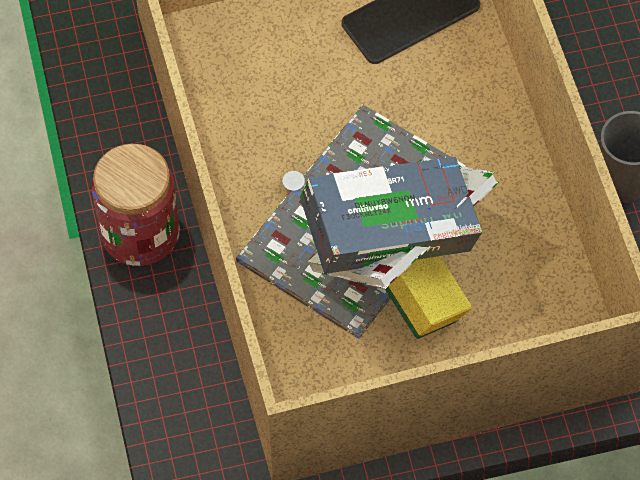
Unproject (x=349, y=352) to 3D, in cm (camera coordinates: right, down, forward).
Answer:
(3.1, 11.8, 260.8)

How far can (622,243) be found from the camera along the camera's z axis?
248.8 cm

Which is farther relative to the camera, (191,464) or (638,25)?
(638,25)

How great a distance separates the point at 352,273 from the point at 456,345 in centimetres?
14.8

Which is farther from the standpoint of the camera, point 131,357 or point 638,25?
point 638,25

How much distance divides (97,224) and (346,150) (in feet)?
0.925

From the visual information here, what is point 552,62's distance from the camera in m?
2.598

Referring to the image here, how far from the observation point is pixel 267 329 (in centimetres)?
262.2

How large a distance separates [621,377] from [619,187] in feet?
0.753

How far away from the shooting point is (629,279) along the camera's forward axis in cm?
249.5

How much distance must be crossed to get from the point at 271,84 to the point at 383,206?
29.9cm

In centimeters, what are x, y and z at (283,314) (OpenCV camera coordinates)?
(-3.9, 7.9, 263.1)

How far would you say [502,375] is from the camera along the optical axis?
96.76 inches

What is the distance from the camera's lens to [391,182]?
2.548 m

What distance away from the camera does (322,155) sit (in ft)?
8.896

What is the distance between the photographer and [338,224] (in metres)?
2.508
